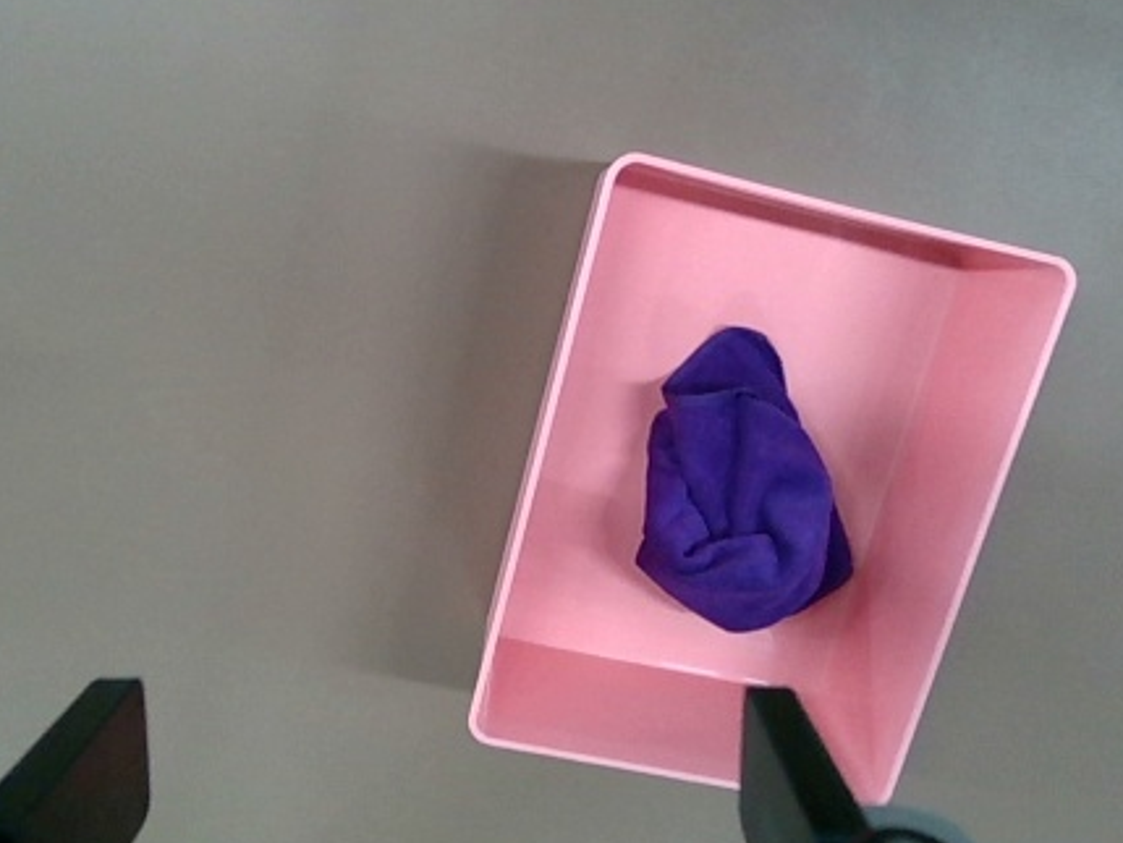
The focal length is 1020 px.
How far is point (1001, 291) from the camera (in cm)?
55.6
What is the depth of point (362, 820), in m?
0.669
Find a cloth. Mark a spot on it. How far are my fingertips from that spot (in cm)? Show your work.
Where the fingertips would meet: at (455, 708), depth ~ 16.4 cm
Cloth: at (736, 519), depth ~ 57.5 cm
Ahead = object depth - fingertip depth = 57.5 - 16.4 = 41.1 cm
Right of the fingertips ~ 13.2 cm
Down from the fingertips ~ 4.3 cm
Total distance = sqrt(ahead**2 + right**2 + down**2) = sqrt(41.1**2 + 13.2**2 + 4.3**2) = 43.4 cm
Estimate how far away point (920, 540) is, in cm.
58.3
